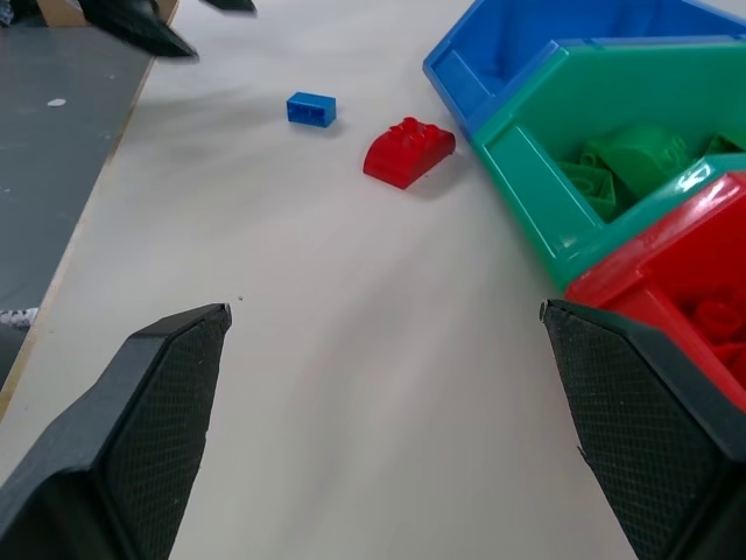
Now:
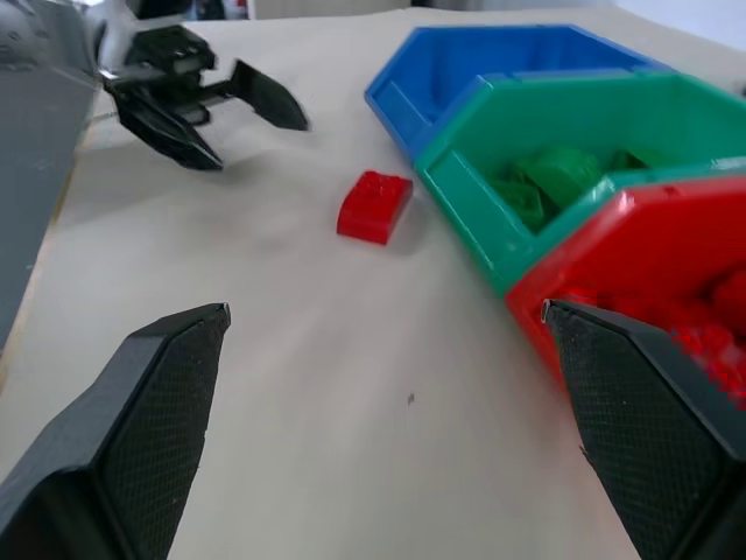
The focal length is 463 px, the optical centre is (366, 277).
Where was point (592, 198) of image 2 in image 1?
[680, 185]
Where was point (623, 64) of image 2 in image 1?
[728, 32]
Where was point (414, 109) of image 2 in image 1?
[477, 79]
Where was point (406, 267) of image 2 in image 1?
[455, 251]
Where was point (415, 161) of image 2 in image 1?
[473, 135]
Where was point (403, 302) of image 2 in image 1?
[450, 289]
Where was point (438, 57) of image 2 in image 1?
[508, 24]
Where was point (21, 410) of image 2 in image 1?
[53, 370]
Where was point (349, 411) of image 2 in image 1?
[381, 402]
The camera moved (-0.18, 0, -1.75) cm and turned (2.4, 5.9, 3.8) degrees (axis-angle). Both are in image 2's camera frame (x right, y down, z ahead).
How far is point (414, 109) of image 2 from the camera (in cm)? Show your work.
Same point in image 1: (477, 79)
Lens distortion: small
With the camera's turn undone = (477, 79) rotated by (-2.4, -5.9, -3.8) degrees = (414, 100)
Disparity in y = 100 - 109 = -9 px, too small to triangulate
Depth by eye ≈ 32.1 cm
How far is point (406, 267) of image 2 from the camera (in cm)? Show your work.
Same point in image 1: (455, 251)
Lens distortion: small
With the camera's turn undone = (455, 251) rotated by (-2.4, -5.9, -3.8) degrees = (405, 266)
Disparity in x = 405 - 406 = -1 px, too small to triangulate
Depth by eye ≈ 27.0 cm
